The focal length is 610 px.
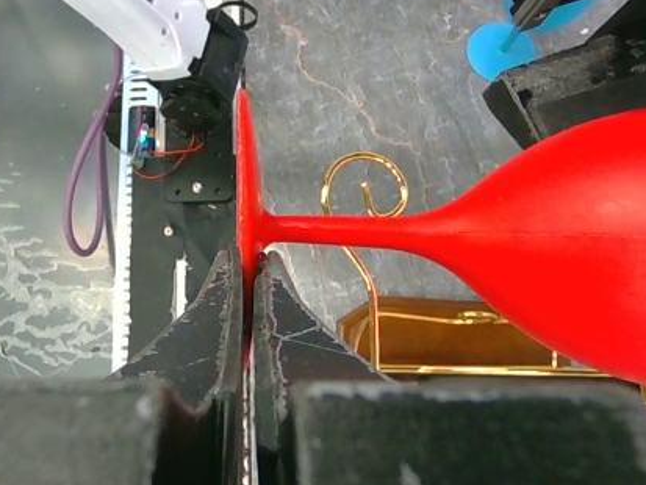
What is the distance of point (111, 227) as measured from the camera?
596 millimetres

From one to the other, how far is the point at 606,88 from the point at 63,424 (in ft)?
0.808

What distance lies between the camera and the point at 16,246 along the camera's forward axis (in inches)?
22.98

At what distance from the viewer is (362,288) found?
0.606 meters

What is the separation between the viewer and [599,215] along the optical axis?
0.501 ft

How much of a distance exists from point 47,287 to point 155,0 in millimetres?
305

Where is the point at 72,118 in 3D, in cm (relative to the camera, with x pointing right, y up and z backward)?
(-26.6, 13.2, -61.7)

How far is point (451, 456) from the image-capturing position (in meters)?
0.033

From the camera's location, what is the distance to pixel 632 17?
0.238 m

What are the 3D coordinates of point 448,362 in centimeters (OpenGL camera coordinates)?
(11.2, -10.8, -58.0)

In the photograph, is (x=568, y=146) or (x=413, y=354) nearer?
(x=568, y=146)

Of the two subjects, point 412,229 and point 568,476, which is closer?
point 568,476

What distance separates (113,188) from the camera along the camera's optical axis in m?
0.606

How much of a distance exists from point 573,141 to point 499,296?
0.046 m

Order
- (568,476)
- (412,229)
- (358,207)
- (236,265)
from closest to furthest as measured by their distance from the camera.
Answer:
1. (568,476)
2. (236,265)
3. (412,229)
4. (358,207)

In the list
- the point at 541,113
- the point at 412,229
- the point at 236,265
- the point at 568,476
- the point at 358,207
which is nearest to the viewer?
the point at 568,476

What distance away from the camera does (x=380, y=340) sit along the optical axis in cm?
57.9

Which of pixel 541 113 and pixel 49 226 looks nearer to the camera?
pixel 541 113

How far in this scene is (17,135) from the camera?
0.609 m

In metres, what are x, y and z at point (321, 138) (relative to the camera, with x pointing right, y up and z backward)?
(-0.003, 0.109, -0.636)

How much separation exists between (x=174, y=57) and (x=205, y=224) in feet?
0.632

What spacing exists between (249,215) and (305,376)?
6.1 centimetres

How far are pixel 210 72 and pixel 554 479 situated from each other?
490mm
